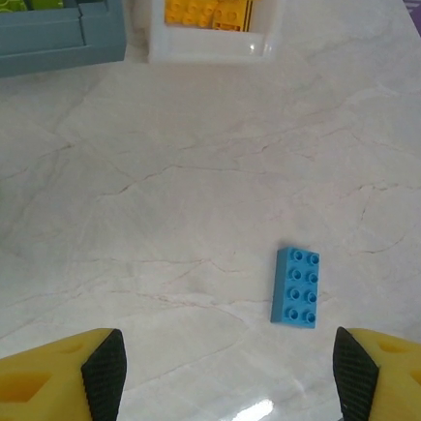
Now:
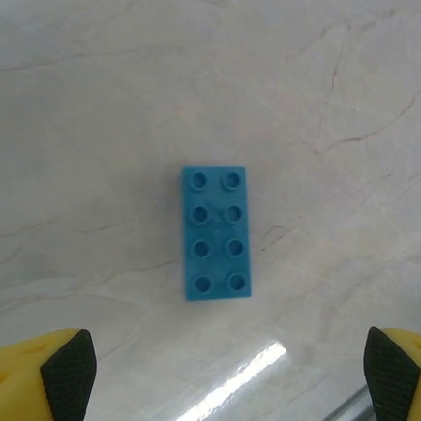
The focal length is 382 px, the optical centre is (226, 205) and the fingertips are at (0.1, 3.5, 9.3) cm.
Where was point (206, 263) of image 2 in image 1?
[297, 303]
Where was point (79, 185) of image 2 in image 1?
[225, 243]
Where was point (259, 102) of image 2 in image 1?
[324, 218]
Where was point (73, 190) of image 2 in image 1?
[221, 245]
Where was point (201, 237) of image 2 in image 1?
[295, 287]
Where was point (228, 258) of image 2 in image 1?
[308, 303]
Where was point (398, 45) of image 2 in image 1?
[397, 203]
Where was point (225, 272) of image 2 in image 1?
[306, 310]
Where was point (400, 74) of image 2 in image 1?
[397, 220]
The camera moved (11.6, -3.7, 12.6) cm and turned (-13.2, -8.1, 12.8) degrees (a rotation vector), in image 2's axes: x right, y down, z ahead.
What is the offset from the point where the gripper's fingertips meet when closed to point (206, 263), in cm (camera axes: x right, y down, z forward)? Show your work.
Match in image 1: (297, 303)
Lens distortion: small
With the camera's turn undone = (297, 303) rotated by (13.2, 8.1, -12.8) degrees = (362, 191)
Parallax in x = 362 - 206 = 156 px
Pixels from centre = 362 - 226 = 136 px
Depth = (focal length · move right - pixels from centre · move ahead) / parallax = (382 · 11.6 - 136 · 12.6) / 156 = (4431.2 - 1713.6) / 156 = 2717.6 / 156 = 17.4 cm
Right of the camera = (x - centre x) · depth / focal length = (206 - 226) · 17.4 / 382 = -0.9 cm
Down from the camera = (y - centre y) · depth / focal length = (263 - 205) · 17.4 / 382 = 2.6 cm
From the fingertips = (right, down, depth) - fingertips = (-0.9, 2.6, 17.4) - (0.1, 3.5, 9.3) = (-1.0, -0.9, 8.1) cm
Would closing now pinch that exact spot? no
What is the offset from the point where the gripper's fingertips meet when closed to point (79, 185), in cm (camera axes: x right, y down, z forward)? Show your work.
Match in image 1: (225, 243)
Lens distortion: small
With the camera's turn undone = (225, 243) rotated by (13.2, 8.1, -12.8) degrees = (278, 148)
Parallax in x = 278 - 79 = 199 px
Pixels from centre = 278 - 226 = 52 px
Depth = (focal length · move right - pixels from centre · move ahead) / parallax = (382 · 11.6 - 52 · 12.6) / 199 = (4431.2 - 655.2) / 199 = 3776 / 199 = 19.0 cm
Right of the camera = (x - centre x) · depth / focal length = (79 - 226) · 19.0 / 382 = -7.3 cm
Down from the camera = (y - centre y) · depth / focal length = (185 - 205) · 19.0 / 382 = -1.0 cm
From the fingertips = (right, down, depth) - fingertips = (-7.3, -1.0, 19.0) - (0.1, 3.5, 9.3) = (-7.4, -4.5, 9.7) cm
Would closing now pinch that exact spot? no
